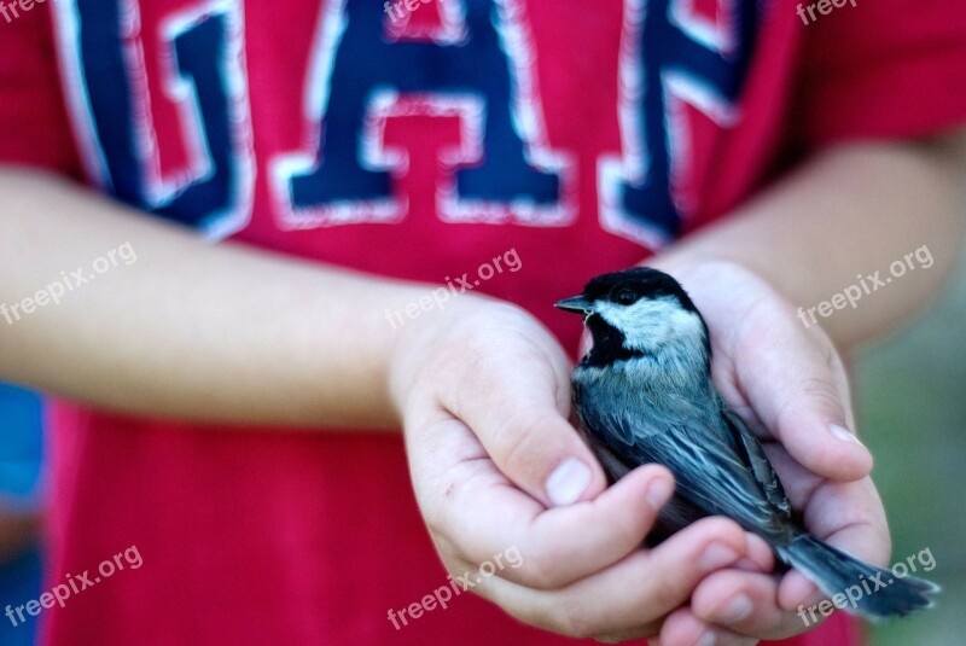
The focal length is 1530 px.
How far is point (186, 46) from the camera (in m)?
0.333
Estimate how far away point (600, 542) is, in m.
0.273
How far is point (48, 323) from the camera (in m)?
0.332
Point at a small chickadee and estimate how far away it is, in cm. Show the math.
Location: (697, 430)
Edge pixels: (574, 300), (867, 615)
Size in pixels = √((867 − 574)² + (615 − 300)²) = 430 px
Real size ≈ 9.6 cm
Depth = focal length × real size ÷ size in pixels = 1530 × 9.6 ÷ 430 = 34.2 cm
